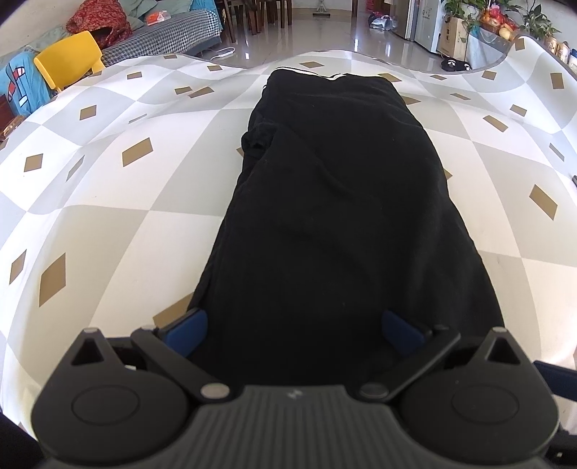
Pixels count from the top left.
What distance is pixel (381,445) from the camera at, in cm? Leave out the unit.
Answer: 4.2
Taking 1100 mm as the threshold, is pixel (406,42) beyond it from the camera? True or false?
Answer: True
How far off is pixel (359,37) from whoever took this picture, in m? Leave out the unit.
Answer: 2.050
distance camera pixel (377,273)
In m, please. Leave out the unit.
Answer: 0.160
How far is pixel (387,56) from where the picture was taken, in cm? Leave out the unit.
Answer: 167.1
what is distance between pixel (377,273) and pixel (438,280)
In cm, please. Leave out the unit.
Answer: 4.1
